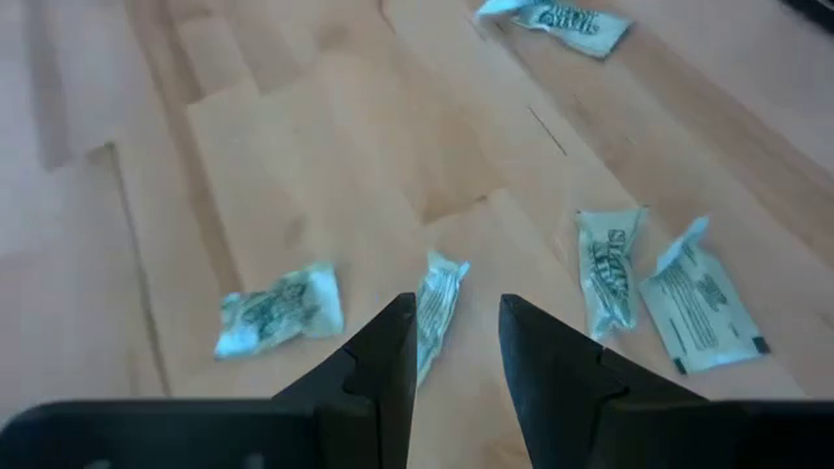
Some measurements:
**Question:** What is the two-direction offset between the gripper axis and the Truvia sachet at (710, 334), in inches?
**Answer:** right: 4.0; down: 1.3

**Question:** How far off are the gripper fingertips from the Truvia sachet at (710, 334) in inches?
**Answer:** 4.5

